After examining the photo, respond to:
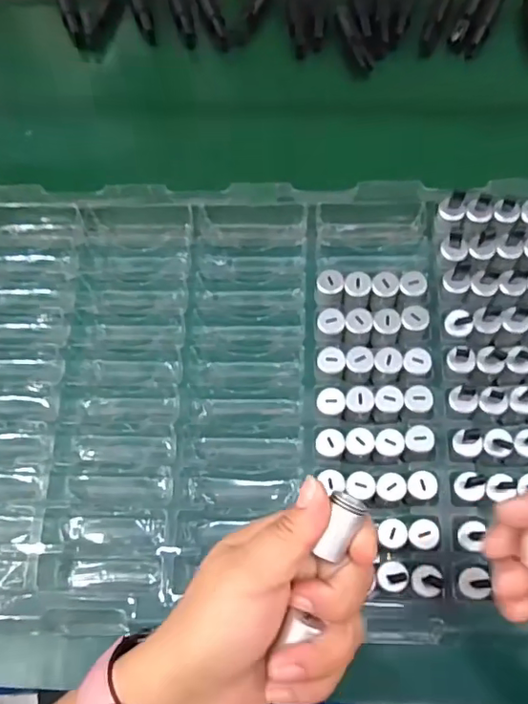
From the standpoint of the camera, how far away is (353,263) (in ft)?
1.464

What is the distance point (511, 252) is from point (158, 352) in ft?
0.888

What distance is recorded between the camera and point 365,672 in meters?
0.346

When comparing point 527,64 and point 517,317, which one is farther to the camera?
point 527,64

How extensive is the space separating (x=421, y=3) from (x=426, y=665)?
57.7 centimetres

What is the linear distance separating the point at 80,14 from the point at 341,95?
260mm

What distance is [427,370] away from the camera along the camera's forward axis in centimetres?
37.6

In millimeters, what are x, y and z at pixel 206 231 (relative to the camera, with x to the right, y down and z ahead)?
(-43, -86, 460)

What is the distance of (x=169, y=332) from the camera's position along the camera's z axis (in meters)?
0.431

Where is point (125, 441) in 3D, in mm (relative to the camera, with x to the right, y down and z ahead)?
(-100, 71, 397)

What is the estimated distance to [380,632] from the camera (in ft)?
1.084

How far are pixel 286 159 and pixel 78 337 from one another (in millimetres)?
312

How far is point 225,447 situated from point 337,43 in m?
0.400

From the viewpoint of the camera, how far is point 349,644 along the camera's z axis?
0.689 ft

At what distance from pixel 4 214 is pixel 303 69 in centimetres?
31.1

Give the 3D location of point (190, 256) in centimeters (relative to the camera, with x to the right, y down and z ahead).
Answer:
(-5.5, -6.6, 44.8)

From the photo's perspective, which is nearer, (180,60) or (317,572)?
(317,572)

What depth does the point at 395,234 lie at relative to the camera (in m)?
0.454

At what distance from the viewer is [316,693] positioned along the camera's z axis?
20.6 cm

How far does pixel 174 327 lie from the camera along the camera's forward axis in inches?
17.07

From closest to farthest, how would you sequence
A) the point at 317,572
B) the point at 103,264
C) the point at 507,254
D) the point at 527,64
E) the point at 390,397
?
1. the point at 317,572
2. the point at 390,397
3. the point at 507,254
4. the point at 103,264
5. the point at 527,64

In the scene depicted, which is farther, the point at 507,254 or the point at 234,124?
the point at 234,124

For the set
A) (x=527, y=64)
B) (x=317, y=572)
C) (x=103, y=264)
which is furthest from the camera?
(x=527, y=64)
